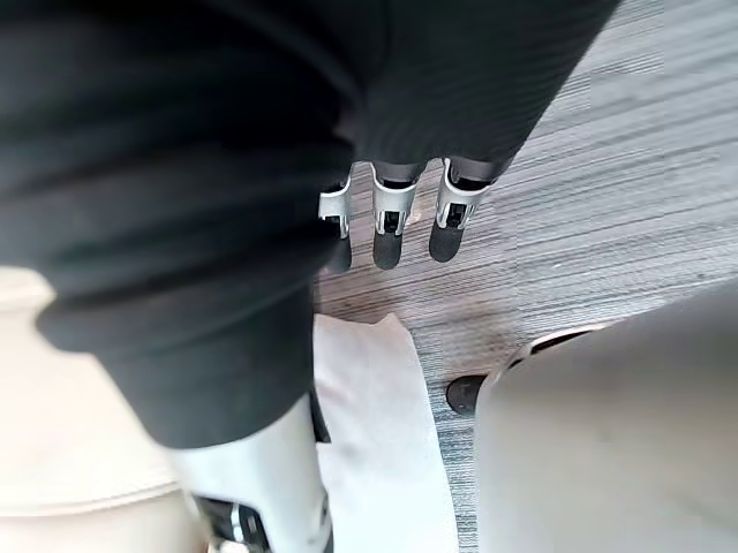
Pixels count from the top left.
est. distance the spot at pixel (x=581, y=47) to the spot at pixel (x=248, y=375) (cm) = 8.9
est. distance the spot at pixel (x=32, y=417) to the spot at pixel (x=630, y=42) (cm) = 92.5
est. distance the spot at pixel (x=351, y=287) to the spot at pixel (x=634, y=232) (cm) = 43.8
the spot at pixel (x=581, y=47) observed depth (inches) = 2.6
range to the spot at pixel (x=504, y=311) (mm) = 538
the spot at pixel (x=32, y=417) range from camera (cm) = 32.1
